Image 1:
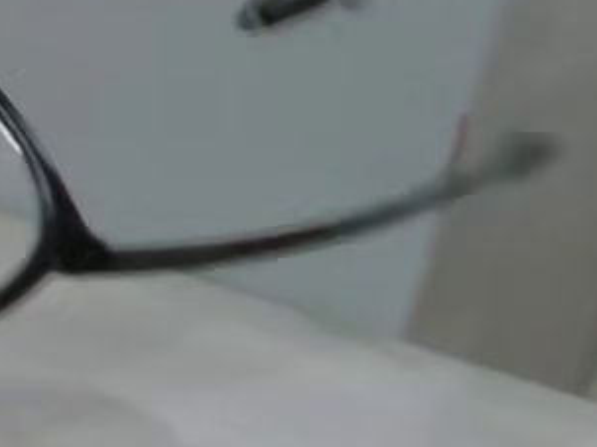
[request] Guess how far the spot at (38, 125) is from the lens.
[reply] Its depth is about 79.9 cm.
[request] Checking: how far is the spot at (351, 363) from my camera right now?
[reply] The spot at (351, 363) sits about 72.0 cm away.
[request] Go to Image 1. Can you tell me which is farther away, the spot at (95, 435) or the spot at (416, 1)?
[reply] It's the spot at (416, 1).
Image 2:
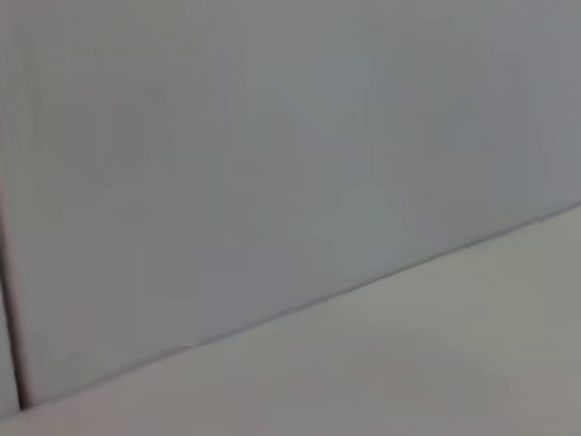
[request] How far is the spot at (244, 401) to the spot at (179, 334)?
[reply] Roughly 4.5 cm.
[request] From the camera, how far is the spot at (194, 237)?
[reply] Close to 36.4 cm.
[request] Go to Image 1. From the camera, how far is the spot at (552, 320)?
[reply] Looks like 182.7 cm.
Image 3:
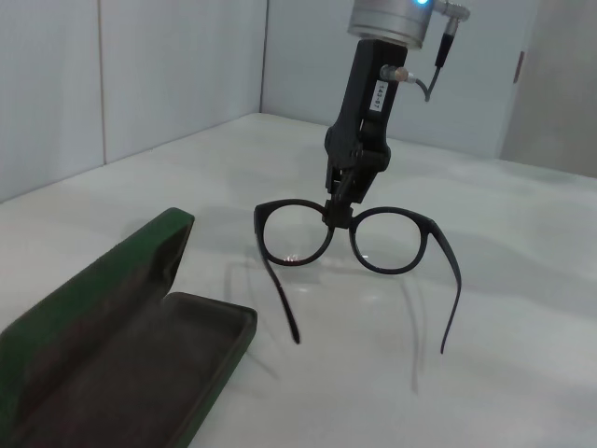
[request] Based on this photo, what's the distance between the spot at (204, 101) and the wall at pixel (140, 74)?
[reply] Approximately 15.4 cm.
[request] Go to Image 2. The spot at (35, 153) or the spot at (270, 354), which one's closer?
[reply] Should be the spot at (35, 153).
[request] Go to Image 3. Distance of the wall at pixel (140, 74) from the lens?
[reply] Roughly 65.8 cm from the viewpoint.
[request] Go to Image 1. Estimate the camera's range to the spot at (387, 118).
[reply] It's 77.1 cm away.
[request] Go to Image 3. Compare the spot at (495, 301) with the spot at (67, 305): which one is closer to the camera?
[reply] That would be the spot at (67, 305).
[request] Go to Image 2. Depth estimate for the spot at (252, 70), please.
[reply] 35.2 cm or so.
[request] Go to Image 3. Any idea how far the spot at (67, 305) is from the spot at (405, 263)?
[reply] Around 32.0 cm, point to point.
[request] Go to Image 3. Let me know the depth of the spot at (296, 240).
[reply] Estimated at 52.1 cm.
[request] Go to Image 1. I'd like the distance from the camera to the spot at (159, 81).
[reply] Looks like 78.1 cm.
